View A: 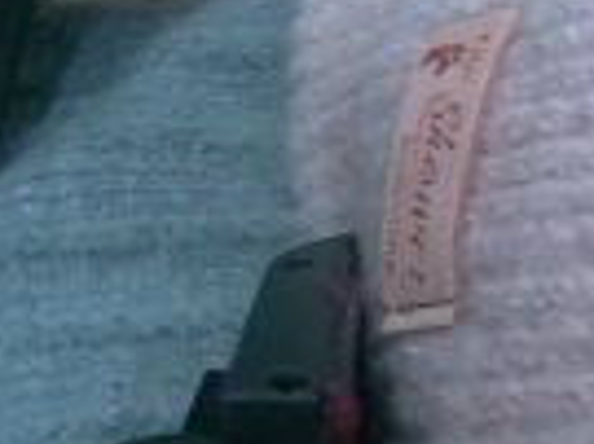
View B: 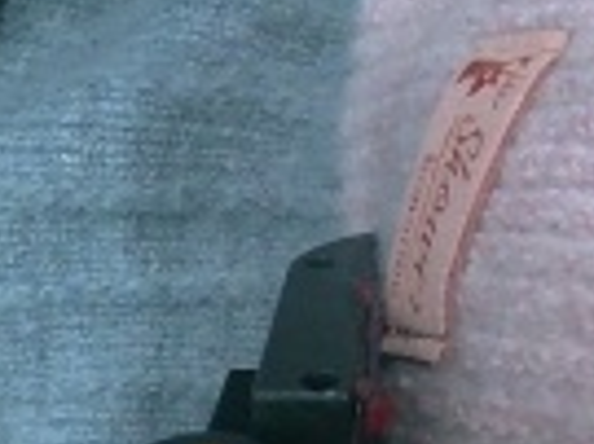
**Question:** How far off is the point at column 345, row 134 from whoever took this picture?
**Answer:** 11.6 centimetres

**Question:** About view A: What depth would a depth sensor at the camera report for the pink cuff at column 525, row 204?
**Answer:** 8.3 centimetres

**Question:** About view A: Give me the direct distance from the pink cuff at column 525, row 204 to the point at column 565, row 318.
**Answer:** 1.1 centimetres

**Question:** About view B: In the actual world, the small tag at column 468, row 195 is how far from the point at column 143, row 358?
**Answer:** 4.3 centimetres

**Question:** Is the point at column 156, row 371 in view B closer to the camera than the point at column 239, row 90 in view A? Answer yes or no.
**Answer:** Yes

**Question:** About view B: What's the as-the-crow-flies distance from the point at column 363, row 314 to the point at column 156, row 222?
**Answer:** 3.4 centimetres

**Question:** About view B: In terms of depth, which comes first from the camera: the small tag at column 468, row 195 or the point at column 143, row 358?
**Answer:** The small tag at column 468, row 195

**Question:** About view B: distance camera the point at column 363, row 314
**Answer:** 8.8 centimetres

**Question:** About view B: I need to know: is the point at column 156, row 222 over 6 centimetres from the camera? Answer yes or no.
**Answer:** Yes

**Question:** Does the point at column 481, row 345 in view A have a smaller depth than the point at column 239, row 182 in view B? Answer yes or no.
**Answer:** Yes

